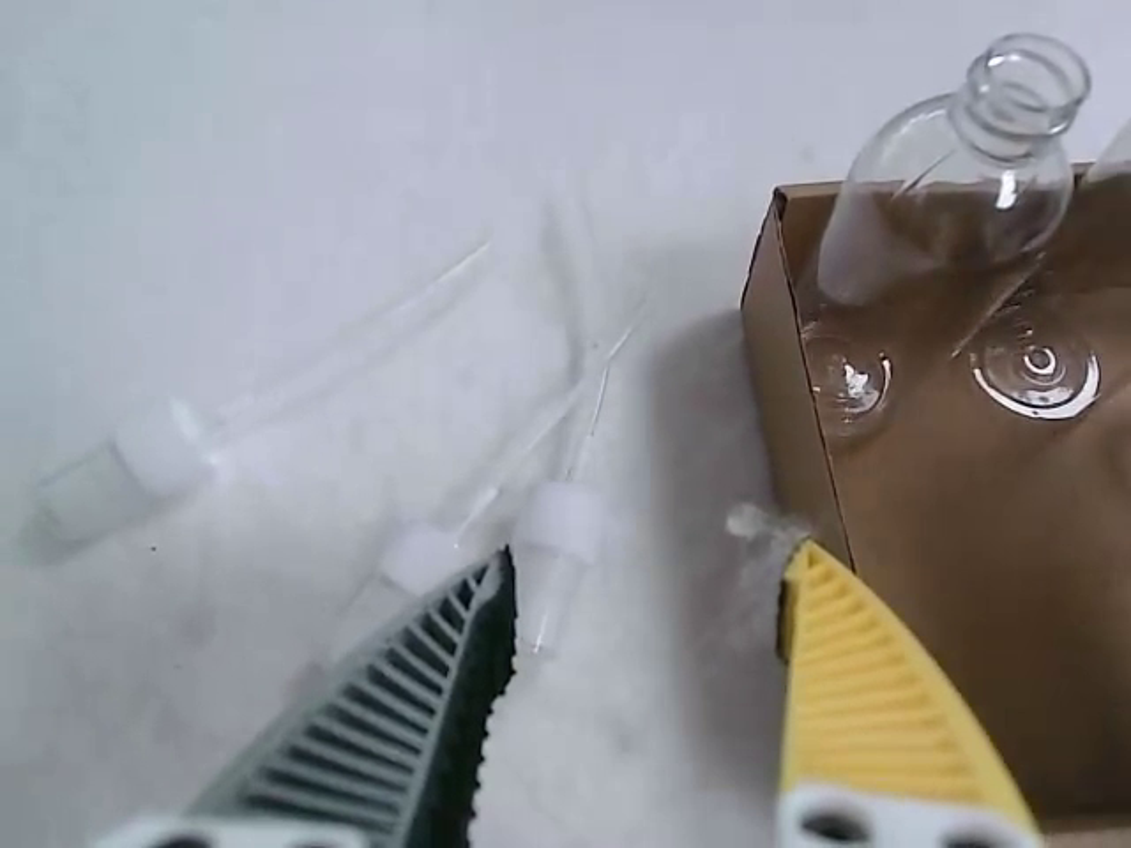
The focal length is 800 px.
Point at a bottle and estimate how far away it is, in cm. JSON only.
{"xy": [956, 193], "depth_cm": 15.4}
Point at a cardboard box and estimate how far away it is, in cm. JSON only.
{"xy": [983, 516], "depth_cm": 21.1}
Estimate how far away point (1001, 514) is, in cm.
21.1
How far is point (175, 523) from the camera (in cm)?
21.2
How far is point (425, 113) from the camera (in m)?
0.28
